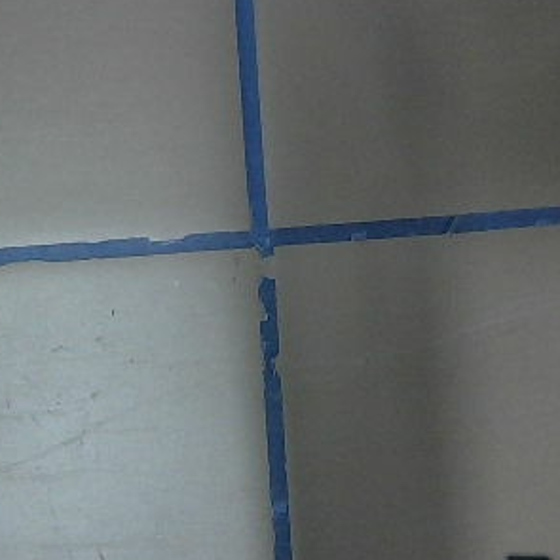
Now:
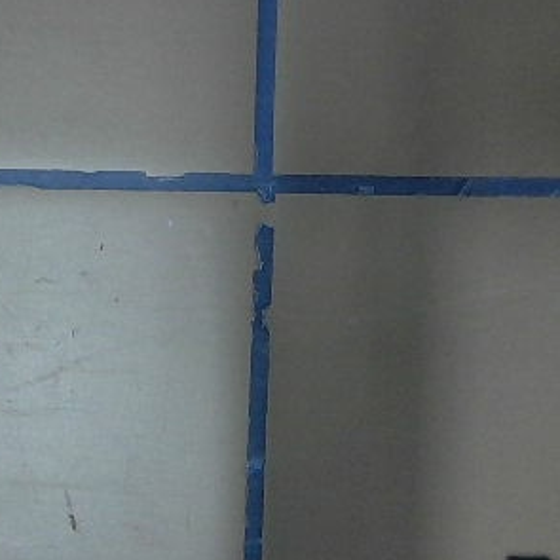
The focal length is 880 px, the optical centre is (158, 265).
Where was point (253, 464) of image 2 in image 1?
[277, 508]
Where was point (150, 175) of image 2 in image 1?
[154, 240]
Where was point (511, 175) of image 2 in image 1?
[496, 209]
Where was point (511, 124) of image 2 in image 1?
[490, 161]
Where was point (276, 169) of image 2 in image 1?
[272, 224]
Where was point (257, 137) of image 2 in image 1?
[250, 195]
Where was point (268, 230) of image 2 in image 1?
[270, 282]
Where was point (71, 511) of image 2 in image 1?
out of view
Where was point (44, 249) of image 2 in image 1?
[59, 319]
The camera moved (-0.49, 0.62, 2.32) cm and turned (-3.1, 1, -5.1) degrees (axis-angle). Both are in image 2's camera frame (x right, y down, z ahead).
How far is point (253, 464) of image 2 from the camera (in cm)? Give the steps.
Match in image 1: (277, 508)
Lens distortion: small
With the camera's turn undone = (277, 508) rotated by (3.1, -1, 5.1) degrees = (240, 466)
Disparity in x = 240 - 253 = -13 px
Pixels from centre = 240 - 158 = 82 px
Depth = (focal length * move right - pixels from centre * move ahead) / disparity = (880 * (-0.49) - 82 * 2.32) / (-13) = (-431.2 - 190.24) / (-13) = -621.44 / (-13) = 47.8 cm
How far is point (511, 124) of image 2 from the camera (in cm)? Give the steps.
Match in image 1: (490, 161)
Lens distortion: small
With the camera's turn undone = (490, 161) rotated by (3.1, -1, 5.1) degrees = (485, 143)
Disparity in x = 485 - 511 = -26 px
Pixels from centre = 485 - 158 = 327 px
Depth = (focal length * move right - pixels from centre * move ahead) / disparity = (880 * (-0.49) - 327 * 2.32) / (-26) = (-431.2 - 758.64) / (-26) = -1189.84 / (-26) = 45.8 cm
